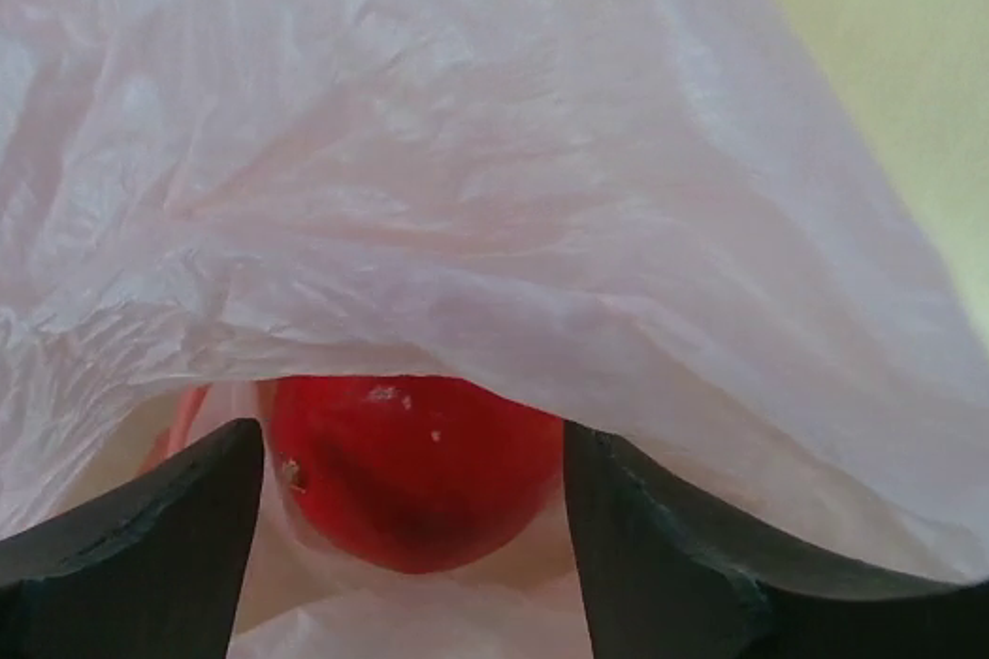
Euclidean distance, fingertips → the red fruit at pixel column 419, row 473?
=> 0.8 cm
